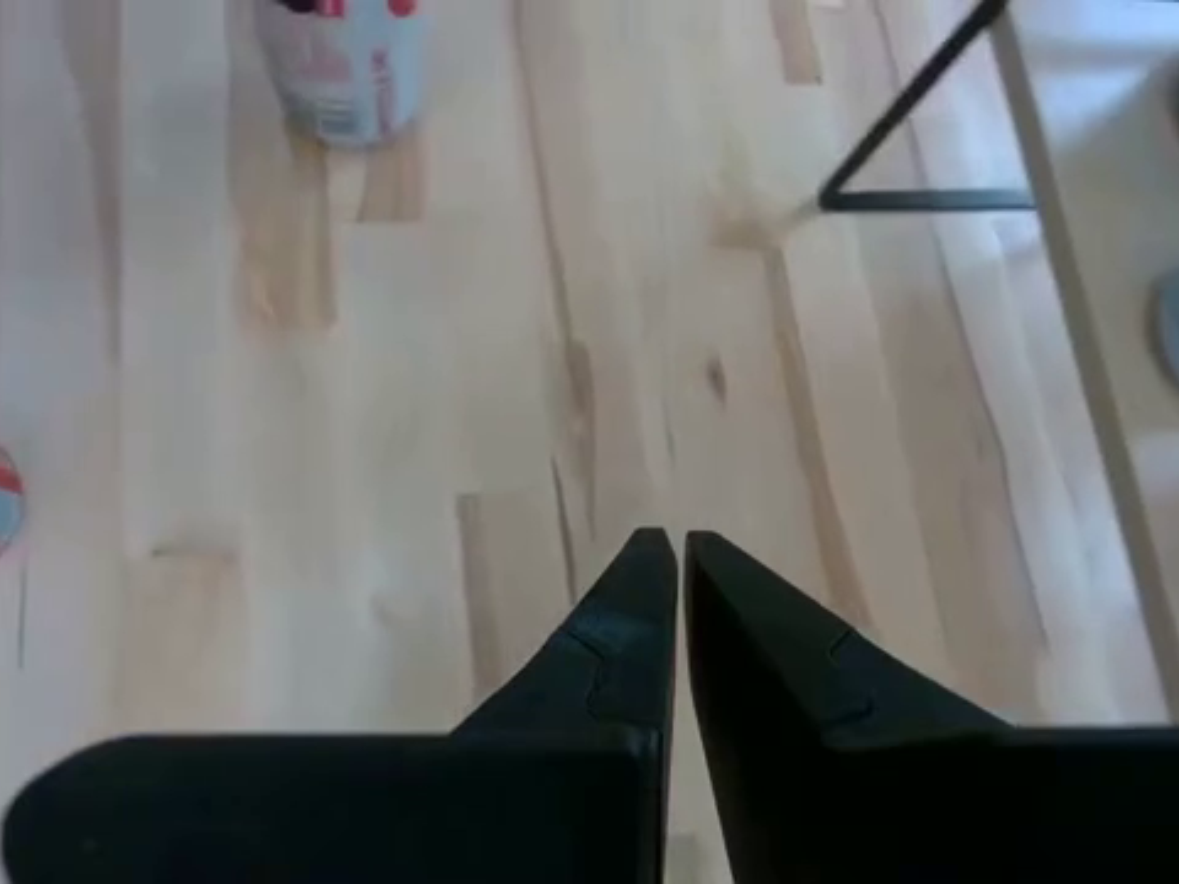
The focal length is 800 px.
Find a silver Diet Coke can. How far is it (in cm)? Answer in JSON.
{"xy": [342, 45], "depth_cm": 29.7}
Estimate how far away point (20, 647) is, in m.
0.30
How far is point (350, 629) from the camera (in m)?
0.32
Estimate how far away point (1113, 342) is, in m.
0.26
